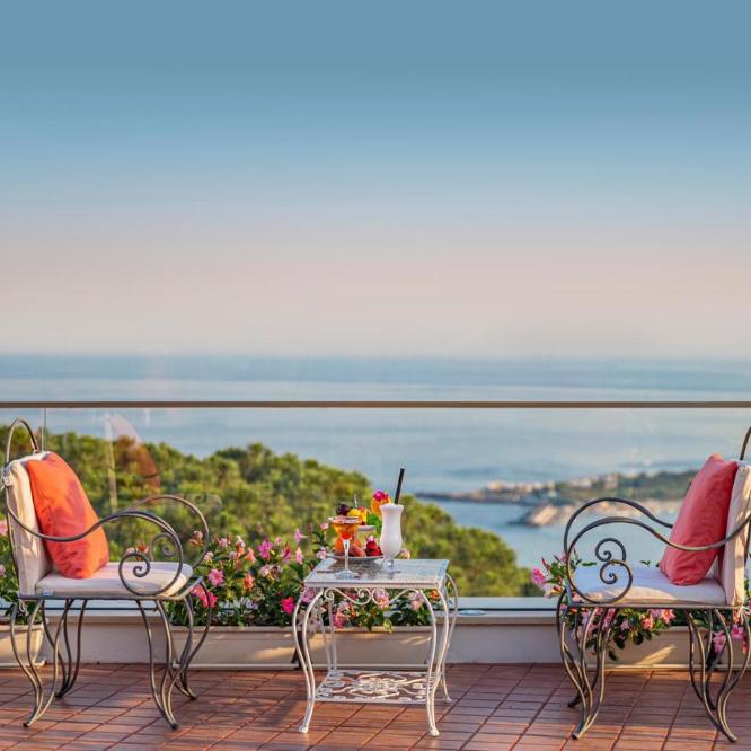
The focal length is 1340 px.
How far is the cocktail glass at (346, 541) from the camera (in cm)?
481.2
